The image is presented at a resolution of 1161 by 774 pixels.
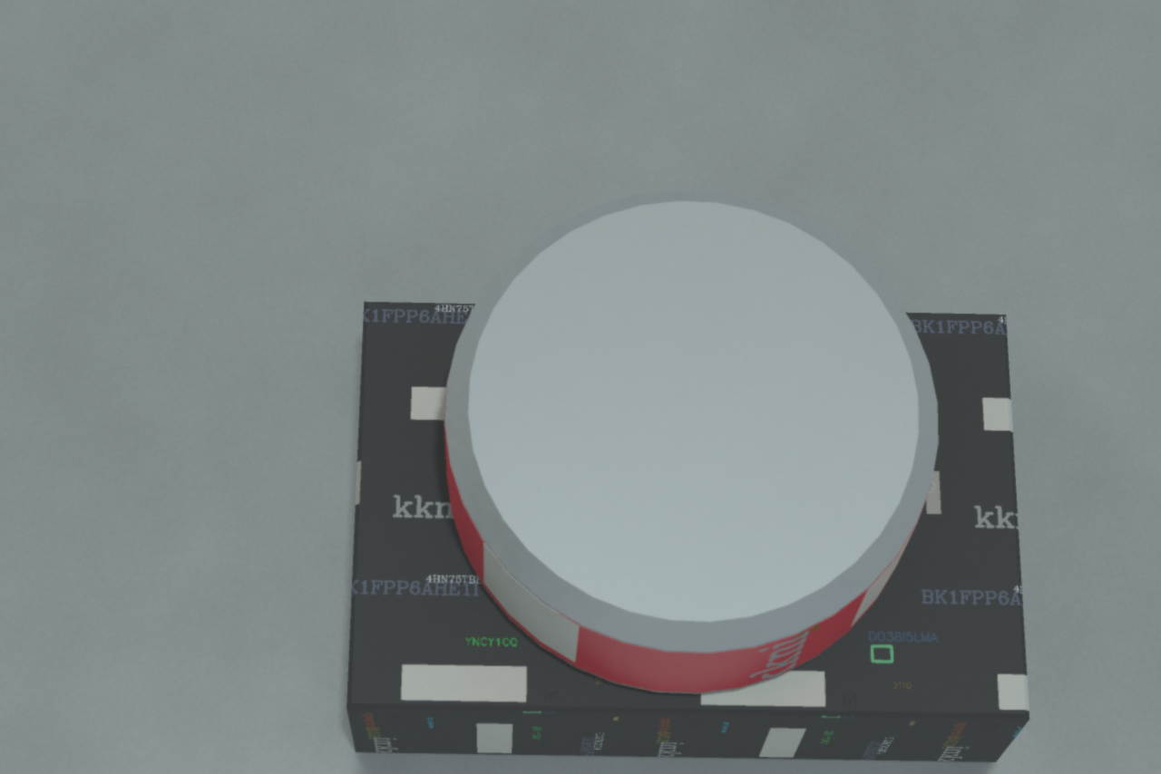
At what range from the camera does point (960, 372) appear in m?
0.478

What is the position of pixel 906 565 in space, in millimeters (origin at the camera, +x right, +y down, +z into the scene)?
(59, 32, 463)

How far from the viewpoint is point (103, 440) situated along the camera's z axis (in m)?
0.504

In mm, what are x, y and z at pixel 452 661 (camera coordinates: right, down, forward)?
(-23, 49, 454)

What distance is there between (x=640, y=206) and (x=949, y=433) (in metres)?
0.074

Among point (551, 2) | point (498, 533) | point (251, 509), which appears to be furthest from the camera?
point (551, 2)

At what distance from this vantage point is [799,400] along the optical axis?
437mm

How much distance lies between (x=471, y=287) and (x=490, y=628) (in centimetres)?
8.9

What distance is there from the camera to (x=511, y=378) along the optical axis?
17.19 inches

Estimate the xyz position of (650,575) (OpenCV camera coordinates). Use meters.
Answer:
(0.012, 0.031, 0.424)

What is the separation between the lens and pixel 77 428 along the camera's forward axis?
1.655 feet

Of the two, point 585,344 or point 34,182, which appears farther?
point 34,182

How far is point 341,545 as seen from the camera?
1.631ft

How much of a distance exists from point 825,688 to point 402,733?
78mm

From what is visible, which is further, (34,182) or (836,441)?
(34,182)

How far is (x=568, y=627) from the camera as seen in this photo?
43.1 centimetres

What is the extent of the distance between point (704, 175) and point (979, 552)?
4.28 inches

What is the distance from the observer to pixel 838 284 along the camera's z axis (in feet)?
1.461

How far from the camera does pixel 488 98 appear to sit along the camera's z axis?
1.753ft

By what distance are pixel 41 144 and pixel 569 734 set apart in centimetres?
16.8

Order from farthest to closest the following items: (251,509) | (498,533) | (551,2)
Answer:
(551,2)
(251,509)
(498,533)

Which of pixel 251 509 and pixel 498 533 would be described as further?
pixel 251 509

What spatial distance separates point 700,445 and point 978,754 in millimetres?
92
